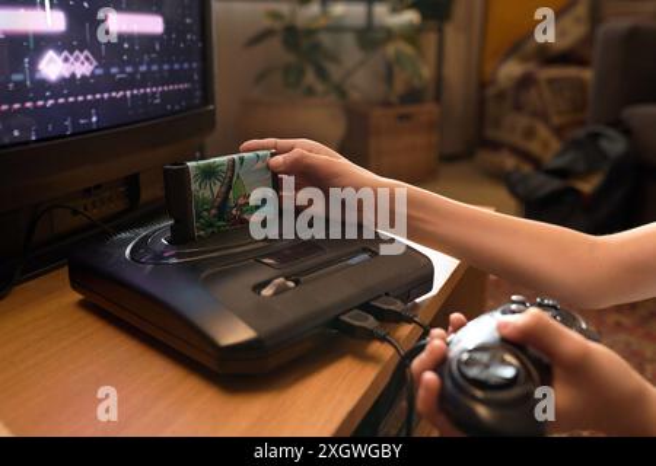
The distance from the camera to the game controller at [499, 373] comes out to 721 mm.
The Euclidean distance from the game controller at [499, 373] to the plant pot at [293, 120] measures 2077 mm.
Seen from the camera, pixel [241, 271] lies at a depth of 875 mm.
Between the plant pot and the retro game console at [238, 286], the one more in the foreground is the retro game console.
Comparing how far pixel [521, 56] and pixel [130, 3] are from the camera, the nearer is pixel [130, 3].
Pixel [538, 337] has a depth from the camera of 736 mm.
